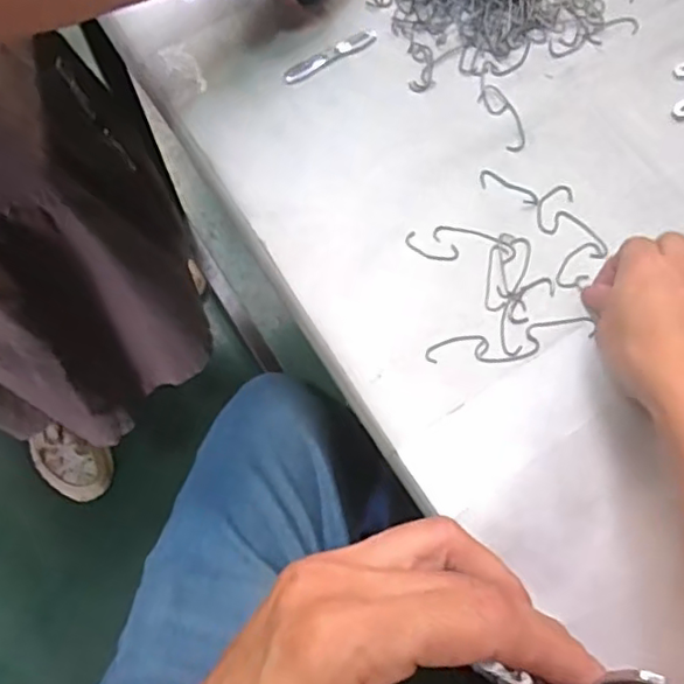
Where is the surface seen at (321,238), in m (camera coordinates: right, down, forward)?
(-0.012, -0.062, 0.428)

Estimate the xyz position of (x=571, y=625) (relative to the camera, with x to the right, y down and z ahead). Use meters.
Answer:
(0.117, 0.145, 0.363)

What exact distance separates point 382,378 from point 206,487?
188 millimetres

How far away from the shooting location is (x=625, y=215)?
432mm

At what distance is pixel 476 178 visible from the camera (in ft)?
1.454

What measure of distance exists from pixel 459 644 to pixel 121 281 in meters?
0.595

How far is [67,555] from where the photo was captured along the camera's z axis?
112.0 cm

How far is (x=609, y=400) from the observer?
0.393m

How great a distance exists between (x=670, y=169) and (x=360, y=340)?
224mm

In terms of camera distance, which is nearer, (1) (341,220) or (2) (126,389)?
(1) (341,220)

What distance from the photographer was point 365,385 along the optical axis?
0.401m

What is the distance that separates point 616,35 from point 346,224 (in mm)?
231

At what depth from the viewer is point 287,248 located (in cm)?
42.3

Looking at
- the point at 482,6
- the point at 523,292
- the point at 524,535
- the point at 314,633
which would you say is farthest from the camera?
the point at 482,6

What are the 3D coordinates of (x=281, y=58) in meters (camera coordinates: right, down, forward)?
(-0.040, -0.189, 0.475)

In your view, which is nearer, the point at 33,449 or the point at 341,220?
the point at 341,220

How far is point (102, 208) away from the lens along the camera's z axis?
2.077 feet

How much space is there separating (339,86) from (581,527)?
0.309 meters

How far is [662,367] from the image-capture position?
31.8 cm

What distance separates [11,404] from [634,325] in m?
0.700

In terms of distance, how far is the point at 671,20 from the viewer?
48.1 cm

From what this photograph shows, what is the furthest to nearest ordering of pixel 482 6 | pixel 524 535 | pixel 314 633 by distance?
pixel 482 6, pixel 524 535, pixel 314 633

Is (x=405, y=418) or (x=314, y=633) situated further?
(x=405, y=418)
